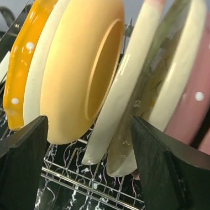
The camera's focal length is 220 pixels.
Operator: Is the orange dotted plate at (x=25, y=52) sitting left or right of the fingertips?
Robot: left
Operator: With 6.3 inches more along my pointing direction, would I still be short of the orange dotted plate at (x=25, y=52)?
Robot: no
Operator: Tell me whether the jaws would still fall short of the yellow plate at (x=78, y=63) once pushed 4.6 inches along their axis.
Robot: no
